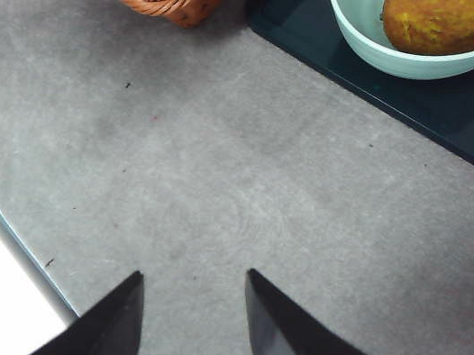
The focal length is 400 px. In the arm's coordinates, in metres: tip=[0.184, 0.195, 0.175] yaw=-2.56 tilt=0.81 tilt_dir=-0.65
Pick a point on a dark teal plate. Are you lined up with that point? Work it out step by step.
Dark teal plate: at (290, 13)
Going straight down, the gripper lands at: (272, 318)
Gap right in the picture ≈ 0.031 m
Gap up in the picture ≈ 0.224 m
Picture right, in the arm's axes = (cos(yaw), sin(yaw)) = (cos(-2.56), sin(-2.56)) = (-0.836, -0.549)
Picture up, in the arm's axes = (-sin(yaw), cos(yaw)) = (0.549, -0.836)
Move = gap right · picture right + gap up · picture up = 0.031 · (-0.836, -0.549) + 0.224 · (0.549, -0.836) = (0.097, -0.204) m
Goal = tip + move = (0.184, 0.195) + (0.097, -0.204) = (0.281, -0.009) m
Distance to move = √(0.097² + (-0.204)²) = 0.226 m
Lined up (within 0.02 m)? 0.226 ≥ 0.02, so no
